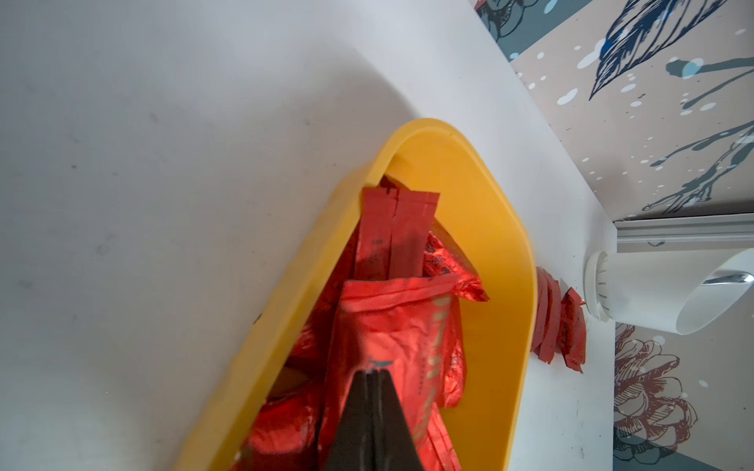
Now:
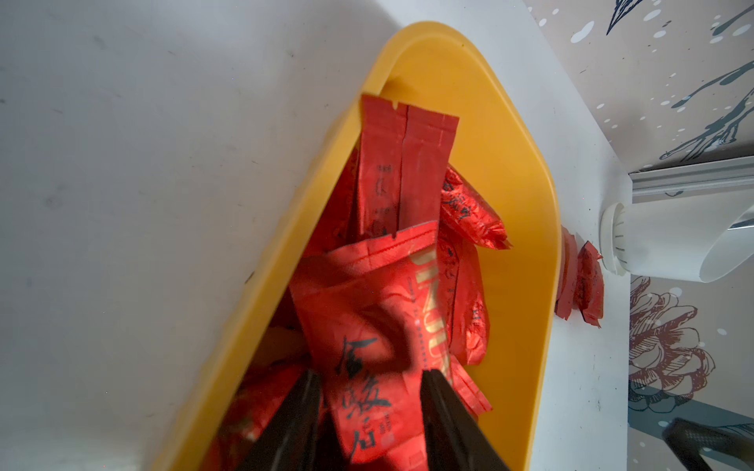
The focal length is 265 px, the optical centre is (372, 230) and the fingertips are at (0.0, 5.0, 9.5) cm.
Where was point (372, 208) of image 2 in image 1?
[366, 274]
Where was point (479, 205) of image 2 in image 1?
[458, 265]
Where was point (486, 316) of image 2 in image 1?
[464, 363]
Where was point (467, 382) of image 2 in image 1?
[442, 435]
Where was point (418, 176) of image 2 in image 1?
[406, 246]
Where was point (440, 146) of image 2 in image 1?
[424, 216]
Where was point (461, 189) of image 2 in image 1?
[442, 252]
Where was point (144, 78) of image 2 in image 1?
[185, 146]
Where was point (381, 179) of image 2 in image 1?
[374, 251]
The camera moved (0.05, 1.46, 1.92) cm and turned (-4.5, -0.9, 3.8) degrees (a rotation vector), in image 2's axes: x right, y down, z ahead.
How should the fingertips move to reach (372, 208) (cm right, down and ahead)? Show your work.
Same point in image 1: (366, 274)
Lens distortion: small, but non-square pixels can throw off triangulation
Depth ≈ 8.7 cm
Right of the camera = (x - centre x) * depth / focal length = (372 - 372) * 8.7 / 265 = 0.0 cm
Down from the camera = (y - centre y) * depth / focal length = (208 - 230) * 8.7 / 265 = -0.7 cm
From the fingertips = (right, down, depth) - fingertips = (0.0, -0.7, 8.7) - (0.0, 5.0, 9.5) = (0.0, -5.7, -0.8) cm
Between the fingers? no
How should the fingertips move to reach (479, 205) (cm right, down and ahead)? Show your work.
Same point in image 1: (458, 265)
Lens distortion: small, but non-square pixels can throw off triangulation
Depth ≈ 13.8 cm
Right of the camera = (x - centre x) * depth / focal length = (479 - 372) * 13.8 / 265 = 5.6 cm
Down from the camera = (y - centre y) * depth / focal length = (205 - 230) * 13.8 / 265 = -1.3 cm
From the fingertips = (right, down, depth) - fingertips = (5.6, -1.3, 13.8) - (0.0, 5.0, 9.5) = (5.6, -6.3, 4.3) cm
Between the fingers? no
